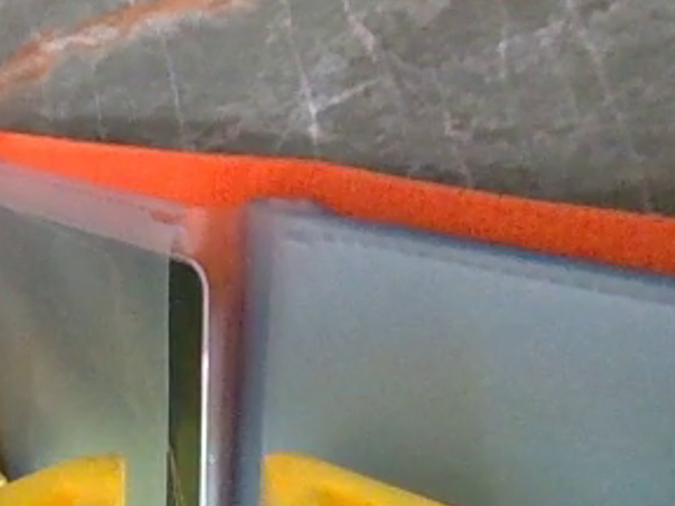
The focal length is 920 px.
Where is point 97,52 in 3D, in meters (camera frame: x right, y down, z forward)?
(-0.034, -0.028, 0.124)

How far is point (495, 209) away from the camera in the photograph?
0.102 meters

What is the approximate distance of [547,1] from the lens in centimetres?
9.7

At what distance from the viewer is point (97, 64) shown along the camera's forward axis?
12.4cm

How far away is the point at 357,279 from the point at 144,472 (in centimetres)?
3.8

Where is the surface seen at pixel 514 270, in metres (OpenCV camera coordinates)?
(0.016, 0.001, 0.091)

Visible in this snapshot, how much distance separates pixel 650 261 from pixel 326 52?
0.137 ft

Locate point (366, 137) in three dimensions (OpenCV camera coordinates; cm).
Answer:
(0.3, -1.4, 10.8)

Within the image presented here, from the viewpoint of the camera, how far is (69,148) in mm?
126

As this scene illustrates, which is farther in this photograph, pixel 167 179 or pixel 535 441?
pixel 167 179

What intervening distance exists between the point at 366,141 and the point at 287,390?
0.030m

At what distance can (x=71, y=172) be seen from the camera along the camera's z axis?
12.6 centimetres

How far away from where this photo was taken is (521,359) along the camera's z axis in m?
0.092

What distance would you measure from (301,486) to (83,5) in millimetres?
75

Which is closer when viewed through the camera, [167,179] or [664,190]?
[664,190]

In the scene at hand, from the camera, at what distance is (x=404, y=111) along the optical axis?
0.346ft

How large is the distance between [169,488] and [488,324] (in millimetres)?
44

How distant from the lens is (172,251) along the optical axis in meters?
0.106

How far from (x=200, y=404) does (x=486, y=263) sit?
0.037 meters

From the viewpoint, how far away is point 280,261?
104 millimetres
